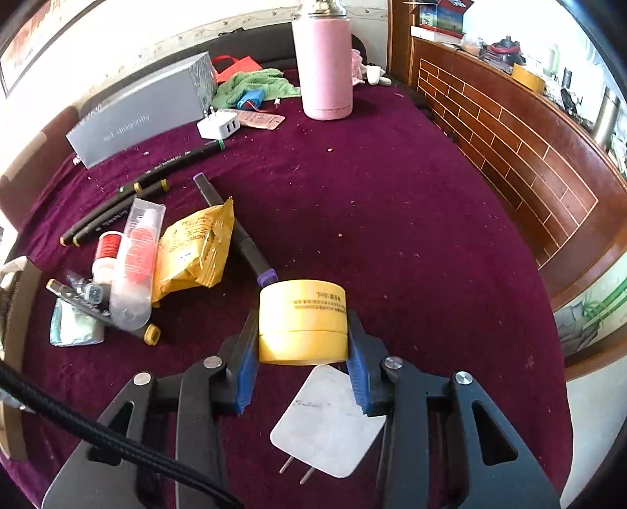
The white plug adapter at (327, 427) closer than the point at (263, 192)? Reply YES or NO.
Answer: YES
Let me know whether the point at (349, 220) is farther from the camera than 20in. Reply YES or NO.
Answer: NO
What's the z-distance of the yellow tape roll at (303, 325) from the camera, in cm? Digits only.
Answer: 8.7
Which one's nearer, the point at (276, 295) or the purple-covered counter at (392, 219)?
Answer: point at (276, 295)
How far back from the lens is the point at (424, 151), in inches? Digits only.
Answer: 8.7
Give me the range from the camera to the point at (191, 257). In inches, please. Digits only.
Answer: 5.1
